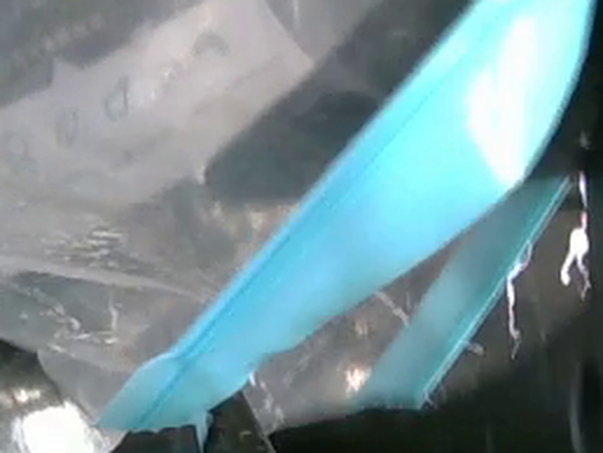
What's the camera's distance to point (197,134)? Roughly is fine. -> 240 mm
What's the camera's distance to point (22,197)? Roughly is fine. -> 234 mm
Looking at this photo, would you say point (559,311) is nearer to the camera than point (104,129)? Reply YES or NO. -> NO
How far from the camera would you say point (134,134) is? Roughly is fine. -> 237 mm
How far is point (120,36) from where the picture was taken? Roughly is fine. -> 237 mm
Check: point (162,316) nearer than 400 mm to camera? Reply YES or NO. -> YES
Distance, point (559,311) to point (197,134)? Roughly is fine. -> 163 mm
